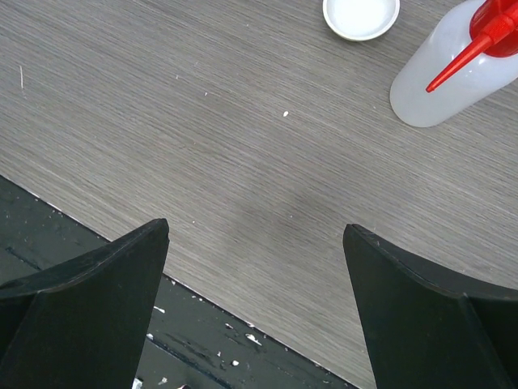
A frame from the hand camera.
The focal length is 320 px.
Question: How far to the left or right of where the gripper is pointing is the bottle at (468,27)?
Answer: right 4.8in

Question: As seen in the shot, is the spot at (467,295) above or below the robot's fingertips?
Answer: below

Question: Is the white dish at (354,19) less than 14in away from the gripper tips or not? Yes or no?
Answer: yes

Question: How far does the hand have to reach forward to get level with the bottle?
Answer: ~4.2in

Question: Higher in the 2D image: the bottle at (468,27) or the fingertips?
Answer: the bottle at (468,27)

